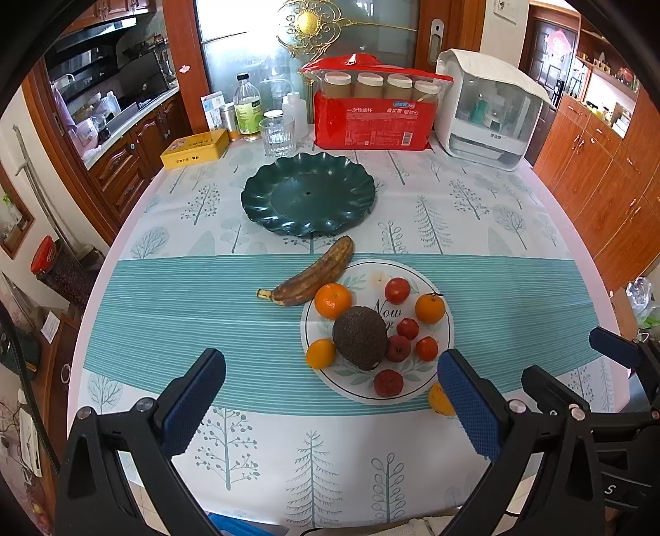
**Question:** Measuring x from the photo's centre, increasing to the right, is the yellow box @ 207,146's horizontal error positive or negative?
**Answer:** negative

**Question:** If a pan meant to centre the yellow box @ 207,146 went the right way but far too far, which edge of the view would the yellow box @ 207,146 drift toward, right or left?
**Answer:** right

